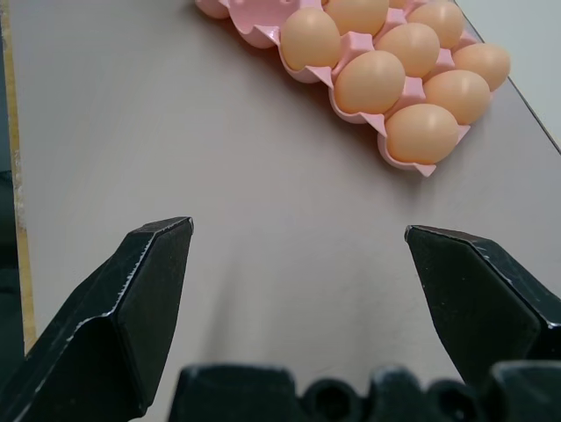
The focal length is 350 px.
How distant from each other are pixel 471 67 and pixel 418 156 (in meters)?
0.09

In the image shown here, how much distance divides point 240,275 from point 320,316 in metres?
0.05

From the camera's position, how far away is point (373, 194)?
0.22 meters

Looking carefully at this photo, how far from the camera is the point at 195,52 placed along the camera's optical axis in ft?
0.80

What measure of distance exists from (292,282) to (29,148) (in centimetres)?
16.7

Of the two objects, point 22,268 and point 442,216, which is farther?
point 442,216

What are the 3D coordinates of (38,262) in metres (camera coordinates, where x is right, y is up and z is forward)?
(-0.121, -0.026, 0.168)

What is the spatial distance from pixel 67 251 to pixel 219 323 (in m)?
0.09

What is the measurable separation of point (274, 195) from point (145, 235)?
0.14 metres

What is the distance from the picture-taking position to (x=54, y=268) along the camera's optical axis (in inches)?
6.65

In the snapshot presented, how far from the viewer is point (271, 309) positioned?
179 mm

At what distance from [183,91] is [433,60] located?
17.0 cm

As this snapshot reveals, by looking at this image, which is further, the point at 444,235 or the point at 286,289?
the point at 286,289

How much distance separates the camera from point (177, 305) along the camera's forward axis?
0.289ft

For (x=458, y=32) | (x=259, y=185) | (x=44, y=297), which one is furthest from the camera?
(x=458, y=32)

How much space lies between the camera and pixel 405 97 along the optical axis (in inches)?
8.79

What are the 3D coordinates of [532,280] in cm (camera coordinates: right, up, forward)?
(4.8, -1.3, 6.5)

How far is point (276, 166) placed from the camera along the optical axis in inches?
8.53

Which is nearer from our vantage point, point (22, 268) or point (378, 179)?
point (22, 268)

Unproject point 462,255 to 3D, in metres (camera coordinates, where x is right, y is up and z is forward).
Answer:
(0.040, -0.010, 0.076)

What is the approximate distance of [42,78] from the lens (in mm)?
214

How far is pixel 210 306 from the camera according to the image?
0.17 meters

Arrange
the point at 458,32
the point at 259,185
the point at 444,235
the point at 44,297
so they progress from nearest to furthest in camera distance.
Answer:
the point at 444,235
the point at 44,297
the point at 259,185
the point at 458,32
